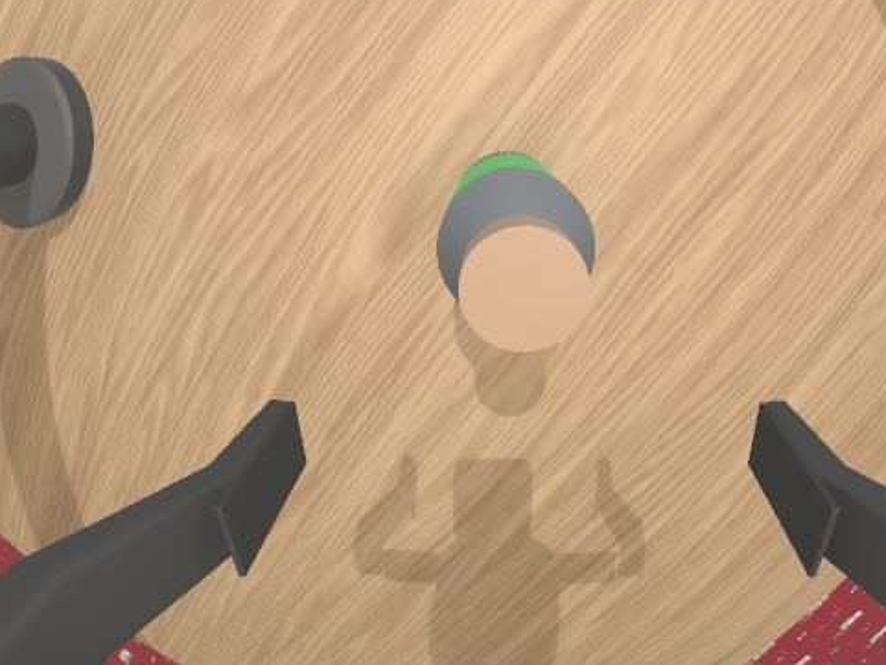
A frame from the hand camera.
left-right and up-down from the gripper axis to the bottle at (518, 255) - 0.2 centimeters left and 2.1 centimeters up
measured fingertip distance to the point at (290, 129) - 20.5 centimeters
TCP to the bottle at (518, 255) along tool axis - 4.3 centimeters
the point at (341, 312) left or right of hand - left
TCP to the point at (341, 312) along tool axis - 16.8 centimeters
